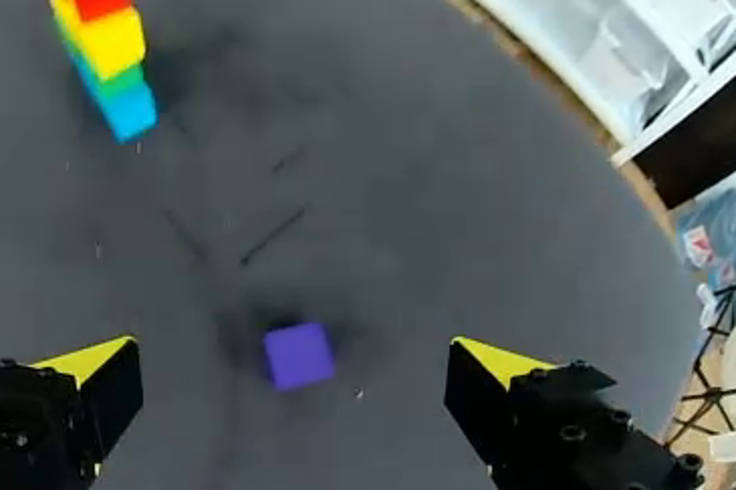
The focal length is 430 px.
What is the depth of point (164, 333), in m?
0.226
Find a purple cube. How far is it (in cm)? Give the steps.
Pixel: (299, 351)
Edges: (268, 363), (329, 349)
Size in pixels = √((329 - 268)² + (363 - 349)²) = 63 px
Actual size ≈ 3.2 cm
Depth = focal length × actual size / size in pixels = 430 × 3.2 / 63 = 21.8 cm
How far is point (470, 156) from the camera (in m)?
0.313
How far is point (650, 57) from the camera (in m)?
1.099
